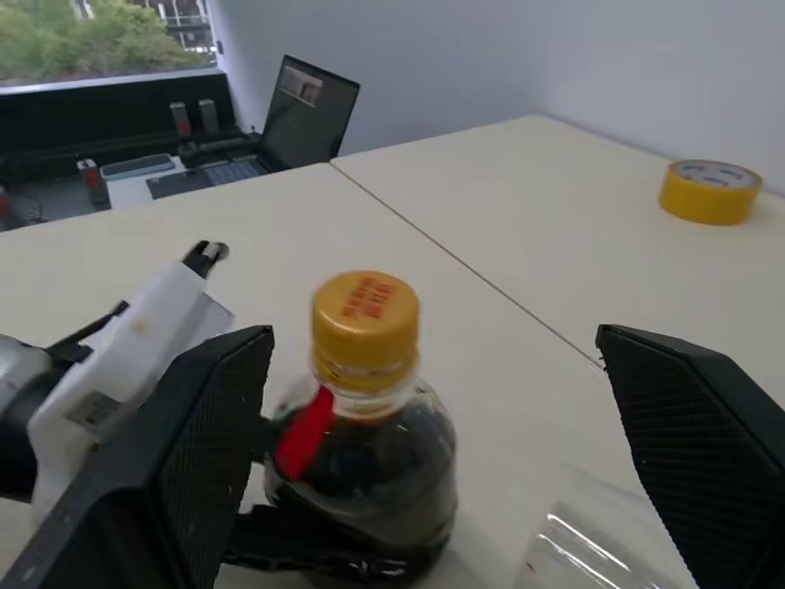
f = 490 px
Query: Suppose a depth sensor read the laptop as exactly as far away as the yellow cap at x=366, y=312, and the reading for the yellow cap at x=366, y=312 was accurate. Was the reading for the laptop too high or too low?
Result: too low
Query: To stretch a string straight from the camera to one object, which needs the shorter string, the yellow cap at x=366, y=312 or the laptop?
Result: the yellow cap
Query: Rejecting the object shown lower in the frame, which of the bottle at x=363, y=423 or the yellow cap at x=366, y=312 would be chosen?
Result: the yellow cap
